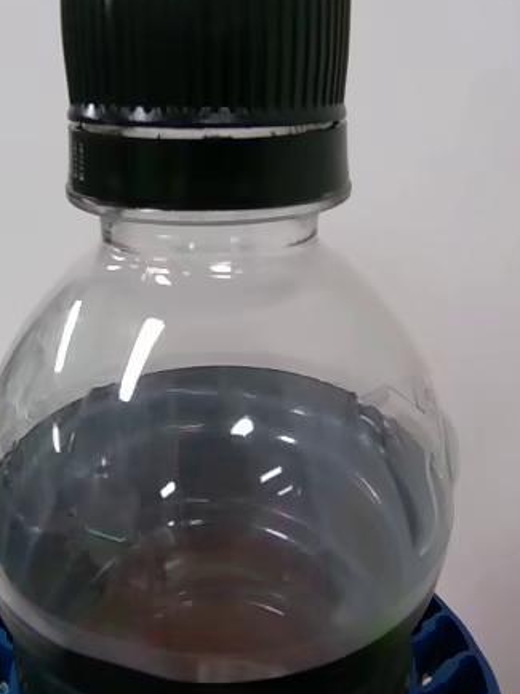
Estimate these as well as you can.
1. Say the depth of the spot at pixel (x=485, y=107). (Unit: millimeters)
212 mm
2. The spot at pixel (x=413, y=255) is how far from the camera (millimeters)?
241 mm
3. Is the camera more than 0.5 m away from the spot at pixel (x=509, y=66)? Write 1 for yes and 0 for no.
0
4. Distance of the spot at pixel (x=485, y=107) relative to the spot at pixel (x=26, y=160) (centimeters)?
27.8 cm
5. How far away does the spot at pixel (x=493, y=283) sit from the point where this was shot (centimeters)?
22.9 cm
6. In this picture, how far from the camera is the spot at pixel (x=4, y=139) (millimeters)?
391 mm
